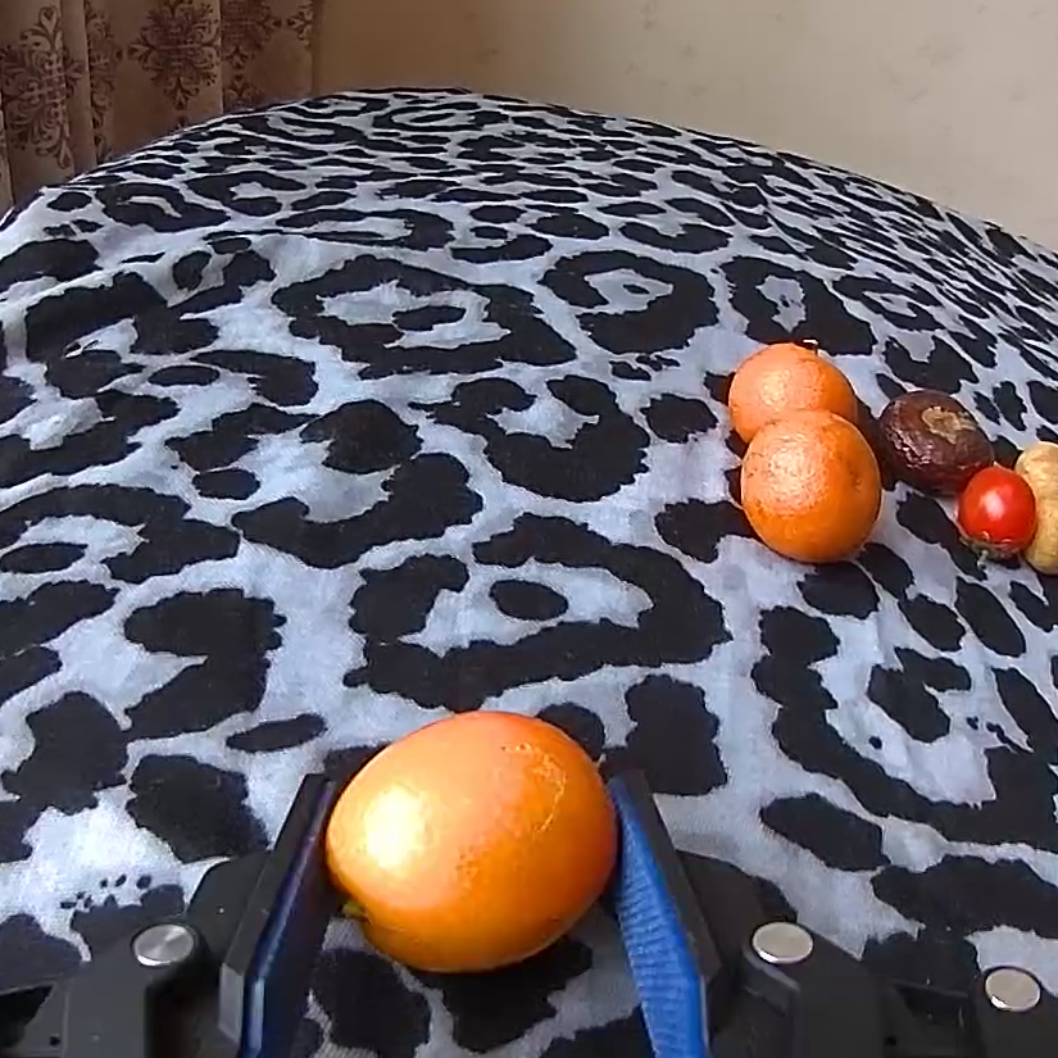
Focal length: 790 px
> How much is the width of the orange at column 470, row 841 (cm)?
3.8 cm.
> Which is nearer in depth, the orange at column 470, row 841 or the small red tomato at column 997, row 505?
The orange.
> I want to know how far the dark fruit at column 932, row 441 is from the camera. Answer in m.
0.216 m.
